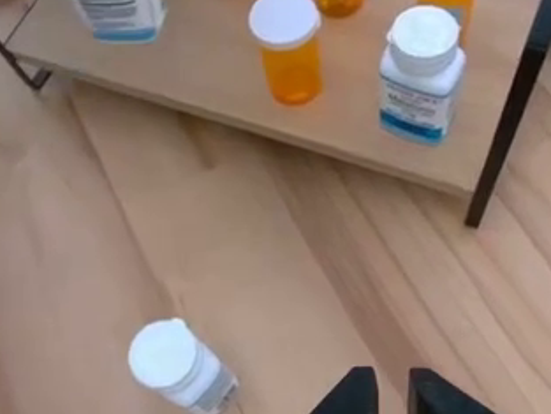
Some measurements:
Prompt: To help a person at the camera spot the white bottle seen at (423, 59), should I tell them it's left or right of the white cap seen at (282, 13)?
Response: right

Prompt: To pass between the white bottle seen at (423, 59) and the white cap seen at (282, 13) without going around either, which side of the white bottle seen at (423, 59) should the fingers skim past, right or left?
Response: left

